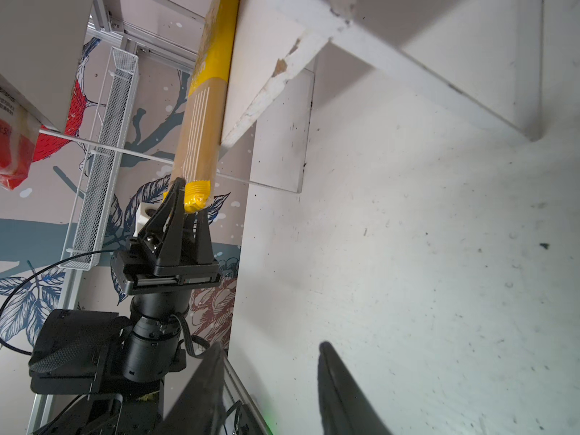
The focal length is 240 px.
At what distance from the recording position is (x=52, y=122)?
0.774 feet

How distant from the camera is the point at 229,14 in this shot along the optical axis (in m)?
0.268

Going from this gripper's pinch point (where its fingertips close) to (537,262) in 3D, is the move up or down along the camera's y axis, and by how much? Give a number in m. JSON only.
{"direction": "up", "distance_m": 0.024}

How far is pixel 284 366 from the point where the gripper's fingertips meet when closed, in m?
0.324

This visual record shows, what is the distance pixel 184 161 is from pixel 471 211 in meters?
0.247

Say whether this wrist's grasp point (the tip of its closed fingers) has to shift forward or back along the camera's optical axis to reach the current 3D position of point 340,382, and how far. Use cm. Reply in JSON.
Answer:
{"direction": "back", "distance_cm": 2.1}

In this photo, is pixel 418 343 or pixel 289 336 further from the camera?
pixel 289 336

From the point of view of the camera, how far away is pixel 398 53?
0.103 m

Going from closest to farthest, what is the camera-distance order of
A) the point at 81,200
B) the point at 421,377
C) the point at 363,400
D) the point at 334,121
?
the point at 363,400, the point at 421,377, the point at 334,121, the point at 81,200

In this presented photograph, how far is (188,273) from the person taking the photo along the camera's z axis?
23.8cm

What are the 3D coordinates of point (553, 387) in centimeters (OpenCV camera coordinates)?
(14.1, 8.6, 14.5)

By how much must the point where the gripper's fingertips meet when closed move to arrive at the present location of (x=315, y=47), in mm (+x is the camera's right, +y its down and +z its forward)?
(20, -119, 12)

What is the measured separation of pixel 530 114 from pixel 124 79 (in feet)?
2.355

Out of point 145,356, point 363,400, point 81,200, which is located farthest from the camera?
point 81,200

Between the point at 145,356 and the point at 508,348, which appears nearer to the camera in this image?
the point at 508,348

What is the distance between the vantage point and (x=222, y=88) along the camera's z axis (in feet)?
0.814

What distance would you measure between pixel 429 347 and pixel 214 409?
0.612ft

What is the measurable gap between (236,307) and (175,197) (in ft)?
1.405

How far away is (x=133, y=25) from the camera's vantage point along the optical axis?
0.573 meters

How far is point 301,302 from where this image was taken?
36.3cm

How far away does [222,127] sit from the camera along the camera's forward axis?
0.243m

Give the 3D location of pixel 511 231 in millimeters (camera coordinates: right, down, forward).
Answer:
(141, 8, 169)

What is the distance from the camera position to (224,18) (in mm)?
265

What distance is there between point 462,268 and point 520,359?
5.6cm

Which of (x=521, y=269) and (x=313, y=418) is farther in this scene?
(x=313, y=418)

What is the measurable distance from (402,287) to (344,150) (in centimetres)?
17.6

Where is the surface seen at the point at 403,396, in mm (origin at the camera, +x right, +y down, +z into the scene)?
(93, 139, 213)
